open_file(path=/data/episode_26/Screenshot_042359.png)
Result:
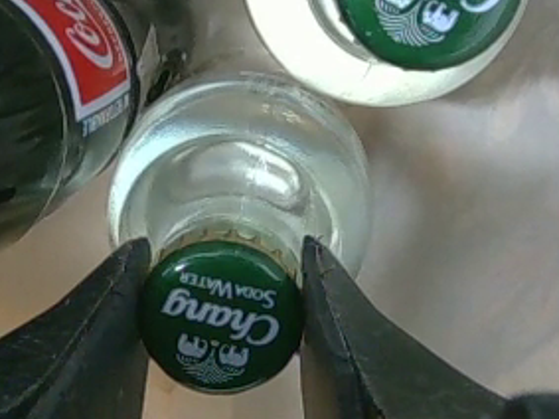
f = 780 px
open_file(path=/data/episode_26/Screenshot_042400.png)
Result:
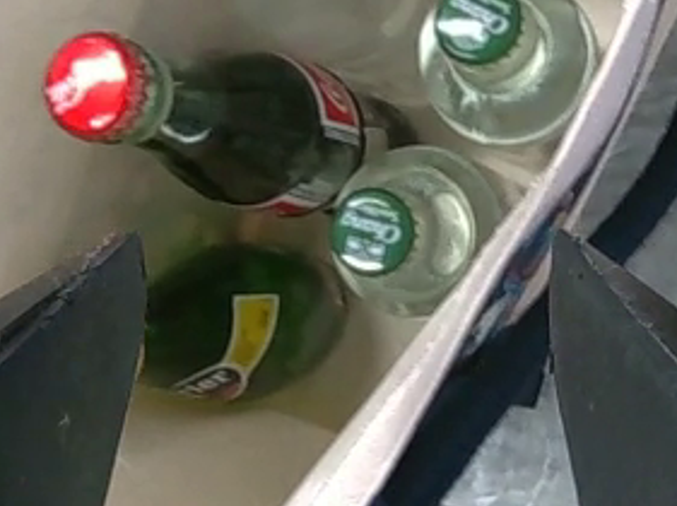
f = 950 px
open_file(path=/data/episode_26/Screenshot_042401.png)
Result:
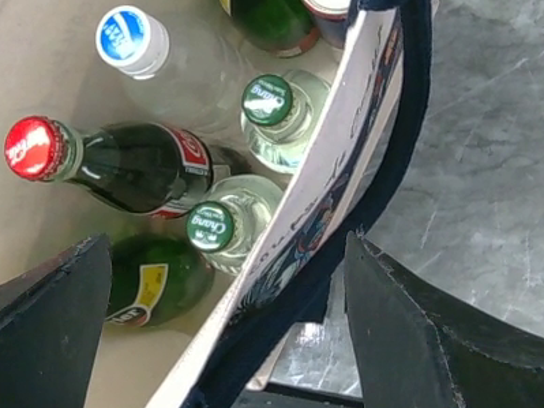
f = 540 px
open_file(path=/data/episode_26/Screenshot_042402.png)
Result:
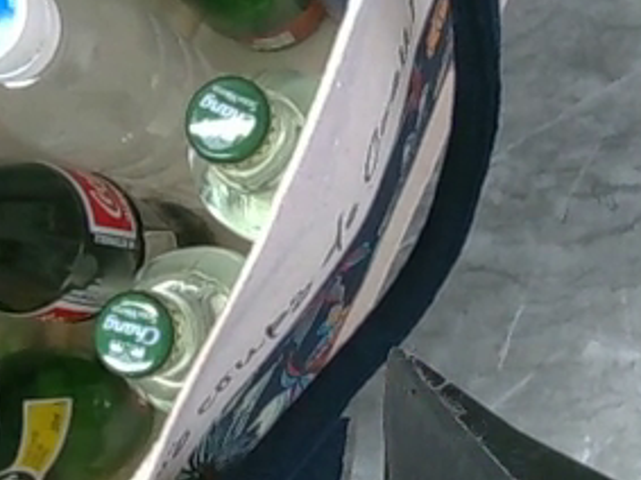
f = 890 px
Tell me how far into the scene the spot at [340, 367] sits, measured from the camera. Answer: approximately 11.2 inches
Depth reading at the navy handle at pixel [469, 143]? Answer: approximately 10.6 inches
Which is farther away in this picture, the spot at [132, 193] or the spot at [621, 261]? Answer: the spot at [621, 261]
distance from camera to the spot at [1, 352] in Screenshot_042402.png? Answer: approximately 15.7 inches
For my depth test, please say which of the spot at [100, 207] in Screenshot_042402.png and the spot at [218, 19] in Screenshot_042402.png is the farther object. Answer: the spot at [218, 19] in Screenshot_042402.png
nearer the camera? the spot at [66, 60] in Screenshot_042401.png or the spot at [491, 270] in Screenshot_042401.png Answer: the spot at [66, 60] in Screenshot_042401.png
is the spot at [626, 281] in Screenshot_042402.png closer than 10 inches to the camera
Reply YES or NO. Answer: NO
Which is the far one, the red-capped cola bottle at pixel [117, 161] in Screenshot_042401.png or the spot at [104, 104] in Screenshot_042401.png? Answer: the spot at [104, 104] in Screenshot_042401.png
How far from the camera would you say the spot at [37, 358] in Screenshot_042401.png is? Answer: approximately 3.8 inches
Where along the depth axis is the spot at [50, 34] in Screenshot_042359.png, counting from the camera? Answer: approximately 5.3 inches
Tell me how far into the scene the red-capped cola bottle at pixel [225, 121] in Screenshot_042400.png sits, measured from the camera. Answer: approximately 11.0 inches
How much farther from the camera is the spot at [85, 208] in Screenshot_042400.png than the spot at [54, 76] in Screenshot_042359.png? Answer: 8.3 inches
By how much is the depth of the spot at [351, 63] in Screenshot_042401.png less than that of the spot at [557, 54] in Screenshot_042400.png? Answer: 5.1 inches
